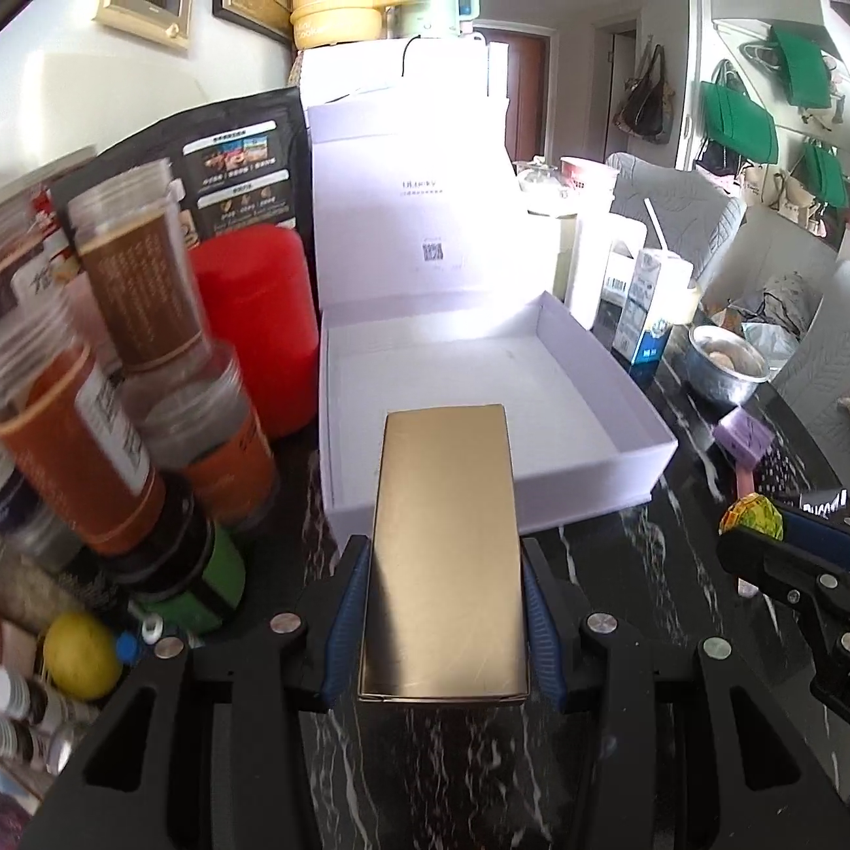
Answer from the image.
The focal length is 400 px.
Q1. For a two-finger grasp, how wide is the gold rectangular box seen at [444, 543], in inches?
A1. Somewhere near 1.7in.

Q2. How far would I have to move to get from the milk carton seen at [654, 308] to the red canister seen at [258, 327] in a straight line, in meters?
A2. I get 0.352m.

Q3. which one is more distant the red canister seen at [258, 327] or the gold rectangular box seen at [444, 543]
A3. The red canister is more distant.

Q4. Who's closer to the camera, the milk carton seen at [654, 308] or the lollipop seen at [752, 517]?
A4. The lollipop is closer.

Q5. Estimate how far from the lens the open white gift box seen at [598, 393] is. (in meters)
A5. The open white gift box seen at [598, 393] sits about 0.317m away.

